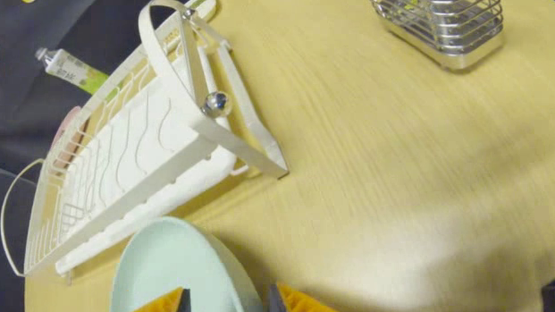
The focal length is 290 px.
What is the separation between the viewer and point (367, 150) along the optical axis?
0.184m

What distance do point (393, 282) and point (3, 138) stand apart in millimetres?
1170

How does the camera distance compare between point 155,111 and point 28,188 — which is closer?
point 155,111

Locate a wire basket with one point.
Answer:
(433, 1)

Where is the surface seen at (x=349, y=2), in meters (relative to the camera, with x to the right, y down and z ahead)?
(0.087, -0.192, 0.265)

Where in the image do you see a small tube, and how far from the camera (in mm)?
(72, 68), 420 mm

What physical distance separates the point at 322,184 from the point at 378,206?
43 millimetres

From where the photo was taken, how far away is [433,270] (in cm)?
12.8

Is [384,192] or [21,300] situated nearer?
[384,192]

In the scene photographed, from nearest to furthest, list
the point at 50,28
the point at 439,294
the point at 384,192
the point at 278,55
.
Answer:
1. the point at 439,294
2. the point at 384,192
3. the point at 278,55
4. the point at 50,28

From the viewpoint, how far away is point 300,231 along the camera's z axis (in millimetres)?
180

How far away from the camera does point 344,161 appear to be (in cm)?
18.9

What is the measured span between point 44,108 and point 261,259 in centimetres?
92.5

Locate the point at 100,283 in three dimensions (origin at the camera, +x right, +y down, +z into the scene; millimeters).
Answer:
(-211, 179, 270)

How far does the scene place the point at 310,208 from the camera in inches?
7.28

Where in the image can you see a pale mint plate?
(176, 258)

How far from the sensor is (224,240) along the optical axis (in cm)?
20.4

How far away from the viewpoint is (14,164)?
766 mm

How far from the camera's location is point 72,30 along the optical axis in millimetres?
561

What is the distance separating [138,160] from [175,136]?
0.068 m

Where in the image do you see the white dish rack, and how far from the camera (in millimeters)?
[130,160], 331 millimeters

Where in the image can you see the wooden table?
(407, 160)
